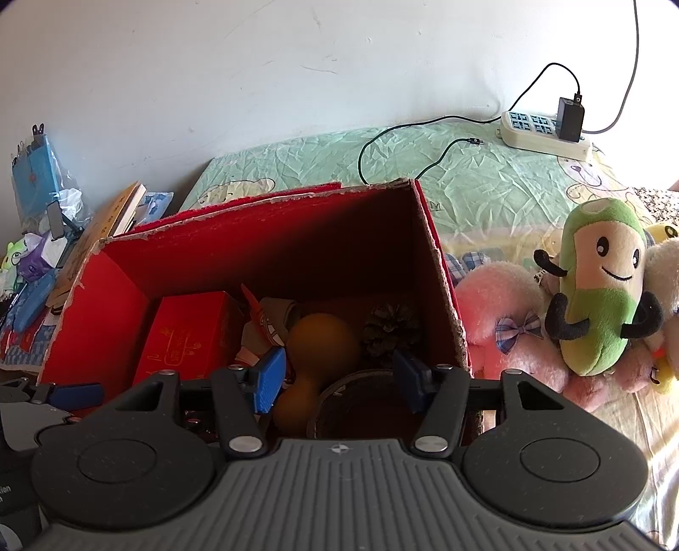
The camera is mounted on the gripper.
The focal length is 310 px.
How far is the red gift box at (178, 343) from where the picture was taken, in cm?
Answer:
Somewhere near 26.0 centimetres.
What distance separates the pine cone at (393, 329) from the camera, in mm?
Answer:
I'd estimate 244 millimetres.
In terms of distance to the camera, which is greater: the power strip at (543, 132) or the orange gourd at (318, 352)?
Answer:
That's the power strip.
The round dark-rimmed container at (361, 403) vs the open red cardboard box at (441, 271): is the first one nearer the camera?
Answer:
No
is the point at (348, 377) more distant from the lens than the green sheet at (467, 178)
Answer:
No
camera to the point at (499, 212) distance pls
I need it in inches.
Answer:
Somewhere near 14.1 inches.
